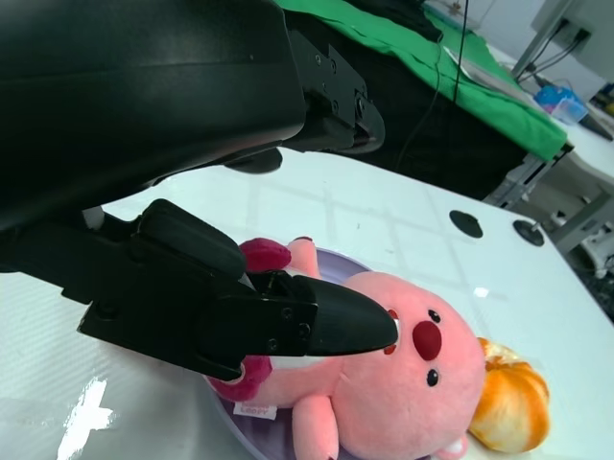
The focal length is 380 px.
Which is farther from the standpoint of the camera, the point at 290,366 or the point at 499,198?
the point at 499,198

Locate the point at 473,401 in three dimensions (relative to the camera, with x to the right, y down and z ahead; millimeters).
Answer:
(96, 102, 225)

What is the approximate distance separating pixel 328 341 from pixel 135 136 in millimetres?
76

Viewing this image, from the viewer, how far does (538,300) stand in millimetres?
489

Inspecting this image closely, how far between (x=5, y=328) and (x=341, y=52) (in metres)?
0.696

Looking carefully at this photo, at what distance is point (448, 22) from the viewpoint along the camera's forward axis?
49.42 inches

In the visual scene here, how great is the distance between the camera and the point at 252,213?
15.53 inches

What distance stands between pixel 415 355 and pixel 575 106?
1.235m

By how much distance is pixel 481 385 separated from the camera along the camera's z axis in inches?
9.08

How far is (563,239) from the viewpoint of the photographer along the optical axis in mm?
1161

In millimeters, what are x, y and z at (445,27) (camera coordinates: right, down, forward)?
(420, -640, 1187)

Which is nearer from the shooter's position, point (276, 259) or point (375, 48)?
point (276, 259)

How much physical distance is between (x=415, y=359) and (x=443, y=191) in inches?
17.58

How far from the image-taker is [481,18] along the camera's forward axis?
1673 millimetres

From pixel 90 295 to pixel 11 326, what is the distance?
0.209 m

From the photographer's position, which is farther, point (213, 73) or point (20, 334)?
point (20, 334)

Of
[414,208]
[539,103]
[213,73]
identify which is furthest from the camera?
[539,103]

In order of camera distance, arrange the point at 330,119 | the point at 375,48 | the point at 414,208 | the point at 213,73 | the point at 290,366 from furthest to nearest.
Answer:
the point at 375,48, the point at 414,208, the point at 290,366, the point at 330,119, the point at 213,73

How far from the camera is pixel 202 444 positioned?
0.228 meters

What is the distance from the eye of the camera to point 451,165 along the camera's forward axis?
86.1cm

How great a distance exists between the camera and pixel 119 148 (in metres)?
0.061

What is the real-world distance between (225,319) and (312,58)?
0.080 m

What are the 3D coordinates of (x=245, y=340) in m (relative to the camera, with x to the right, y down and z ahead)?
(-0.017, 0.029, 0.099)
